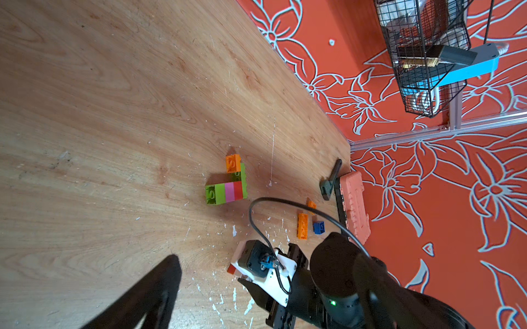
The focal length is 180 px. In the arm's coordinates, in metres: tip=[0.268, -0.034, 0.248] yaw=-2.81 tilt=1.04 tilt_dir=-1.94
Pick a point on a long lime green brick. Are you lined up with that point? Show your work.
Long lime green brick: at (215, 191)
Spot straight below the gripper: (137, 231)
Gap right in the picture ≈ 0.100 m
Gap up in the picture ≈ 0.055 m
Picture right, in the arm's axes = (cos(yaw), sin(yaw)) = (cos(-2.81), sin(-2.81)) = (-0.946, -0.326)
Picture up, in the arm's axes = (-sin(yaw), cos(yaw)) = (0.326, -0.946)
Move = gap right × picture right + gap up × picture up = 0.100 × (-0.946, -0.326) + 0.055 × (0.326, -0.946) = (-0.077, -0.085) m
New position = tip + move = (0.268, -0.034) + (-0.077, -0.085) = (0.191, -0.119) m
Length of the move = √((-0.077)² + (-0.085)²) = 0.115 m
Lined up (within 0.02 m)? 0.115 ≥ 0.02, so no
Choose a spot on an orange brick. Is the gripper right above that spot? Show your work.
Orange brick: at (302, 216)
Spot straight below the gripper: (137, 231)
Gap right in the picture ≈ 0.392 m
Gap up in the picture ≈ 0.009 m
Picture right, in the arm's axes = (cos(yaw), sin(yaw)) = (cos(-2.81), sin(-2.81)) = (-0.946, -0.326)
Picture up, in the arm's axes = (-sin(yaw), cos(yaw)) = (0.326, -0.946)
Move = gap right × picture right + gap up × picture up = 0.392 × (-0.946, -0.326) + 0.009 × (0.326, -0.946) = (-0.368, -0.136) m
New position = tip + move = (0.268, -0.034) + (-0.368, -0.136) = (-0.100, -0.170) m
Length of the move = √((-0.368)² + (-0.136)²) = 0.392 m
Lined up (within 0.02 m)? 0.392 ≥ 0.02, so no
